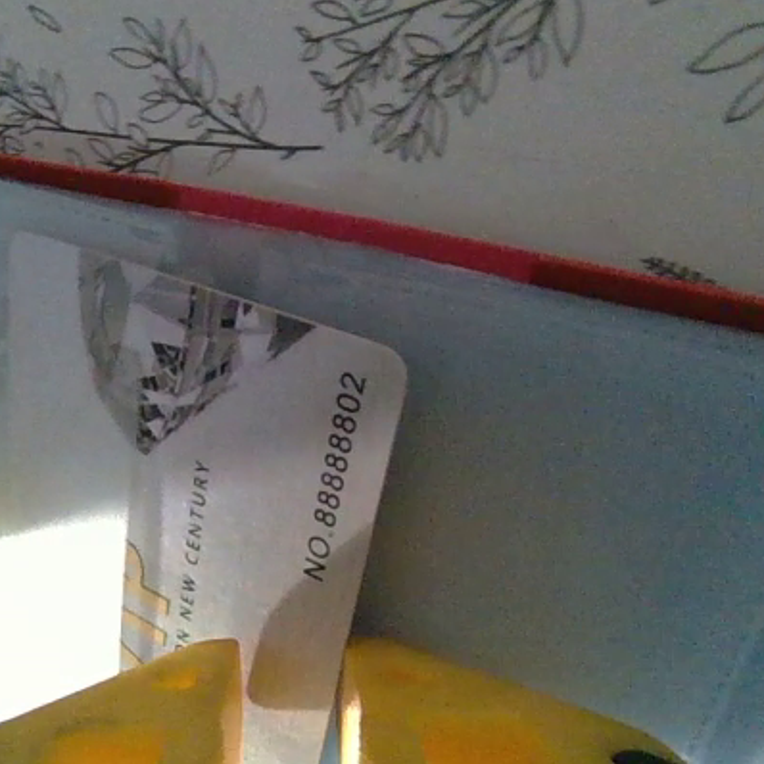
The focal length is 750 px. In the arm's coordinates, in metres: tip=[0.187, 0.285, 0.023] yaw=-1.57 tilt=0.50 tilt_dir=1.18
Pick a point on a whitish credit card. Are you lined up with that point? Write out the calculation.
Whitish credit card: at (256, 415)
Going straight down, the gripper lands at: (289, 676)
Offset right in the picture ≈ -0.004 m
Offset up in the picture ≈ 0.034 m
Picture right, in the arm's axes = (cos(yaw), sin(yaw)) = (cos(-1.57), sin(-1.57)) = (0.001, -1.000)
Picture up, in the arm's axes = (-sin(yaw), cos(yaw)) = (1.000, 0.001)
Move = offset right × picture right + offset up × picture up = -0.004 × (0.001, -1.000) + 0.034 × (1.000, 0.001) = (0.034, 0.004) m
Target = tip + move = (0.187, 0.285) + (0.034, 0.004) = (0.221, 0.289) m
Distance to move = √(0.034² + 0.004²) = 0.034 m
Lined up (within 0.02 m)? 0.034 ≥ 0.02, so no
